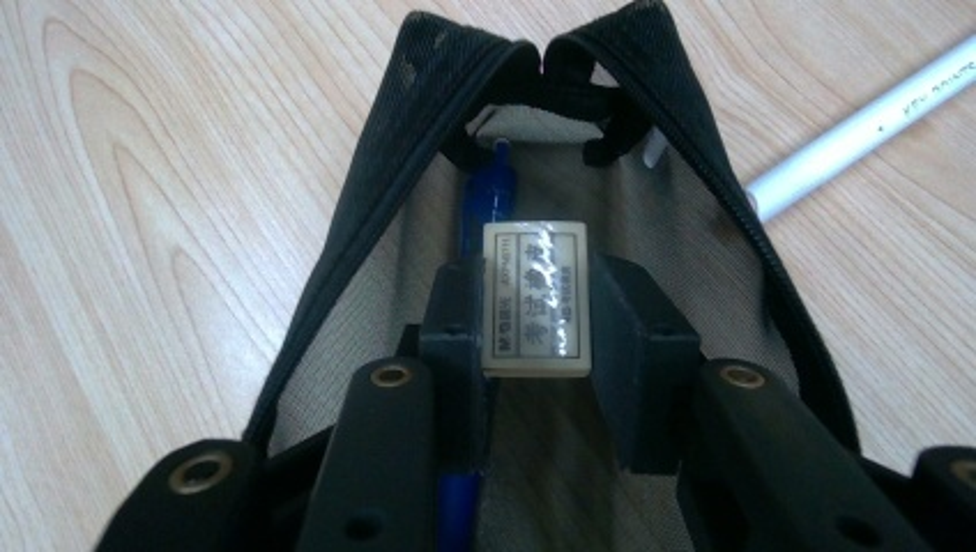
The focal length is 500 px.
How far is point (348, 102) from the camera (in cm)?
17.8
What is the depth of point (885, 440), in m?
0.141
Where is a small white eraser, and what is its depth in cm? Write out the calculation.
Location: (537, 267)
Endpoints: (536, 221), (536, 376)
Size in the image = 376 - 221 = 155 px
Real size ~ 3.3 cm
Depth = focal length * real size / size in the image = 500 * 3.3 / 155 = 10.6 cm
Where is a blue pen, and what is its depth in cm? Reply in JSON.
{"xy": [489, 189], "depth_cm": 15.8}
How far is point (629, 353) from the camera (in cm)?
7.8
